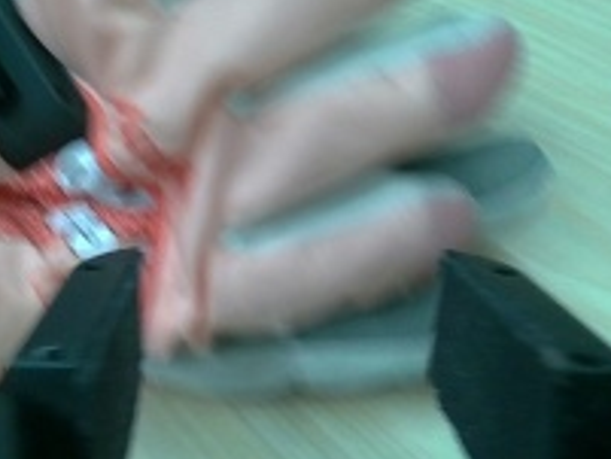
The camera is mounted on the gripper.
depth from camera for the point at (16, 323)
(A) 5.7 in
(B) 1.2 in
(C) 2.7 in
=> (A)
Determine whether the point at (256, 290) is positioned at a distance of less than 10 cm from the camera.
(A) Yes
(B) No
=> (B)
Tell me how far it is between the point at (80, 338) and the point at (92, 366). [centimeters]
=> 0.6 cm
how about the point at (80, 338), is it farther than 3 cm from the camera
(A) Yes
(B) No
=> (A)
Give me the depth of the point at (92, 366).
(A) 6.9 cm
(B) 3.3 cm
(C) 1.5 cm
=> (A)
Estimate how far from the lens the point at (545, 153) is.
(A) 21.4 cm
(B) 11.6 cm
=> (A)
